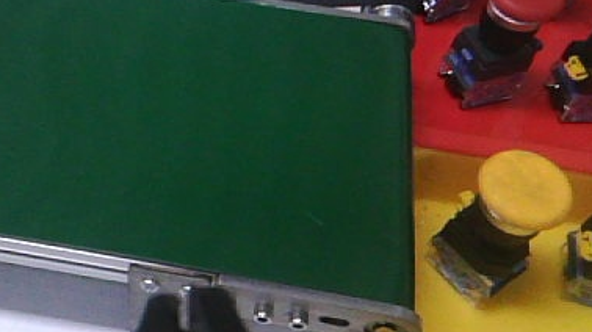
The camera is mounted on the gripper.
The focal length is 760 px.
<question>Is the width of the yellow button at pixel x=525, y=191 above 1.7 centimetres?
[A] No
[B] Yes</question>
<answer>[B]</answer>
